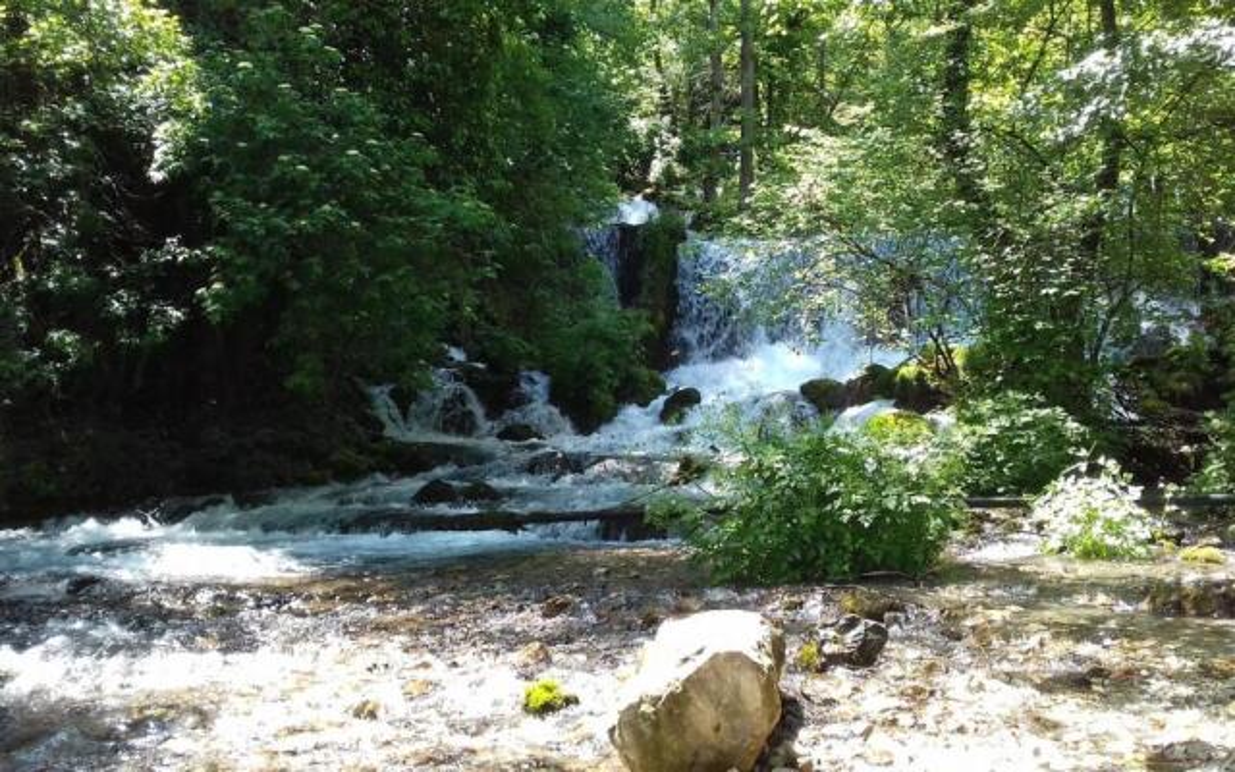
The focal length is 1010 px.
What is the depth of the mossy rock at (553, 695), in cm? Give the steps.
Edges: (522, 709), (576, 695)
Actual size: about 24.8 cm
Size in the image = sqrt((576 - 522)^2 + (709 - 695)^2) = 56 px
Distance = focal length * actual size / size in the image = 1010 * 24.8 / 56 = 447.3 cm
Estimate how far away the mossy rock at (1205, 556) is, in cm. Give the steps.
Edges: (1178, 554), (1226, 556)
Actual size: about 35.1 cm
Size in the image = sqrt((1226 - 1178)^2 + (556 - 554)^2) = 48 px
Distance = focal length * actual size / size in the image = 1010 * 35.1 / 48 = 738.6 cm
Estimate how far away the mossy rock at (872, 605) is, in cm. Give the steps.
Edges: (841, 595), (904, 611)
Actual size: about 37.2 cm
Size in the image = sqrt((904 - 841)^2 + (611 - 595)^2) = 65 px
Distance = focal length * actual size / size in the image = 1010 * 37.2 / 65 = 578.0 cm
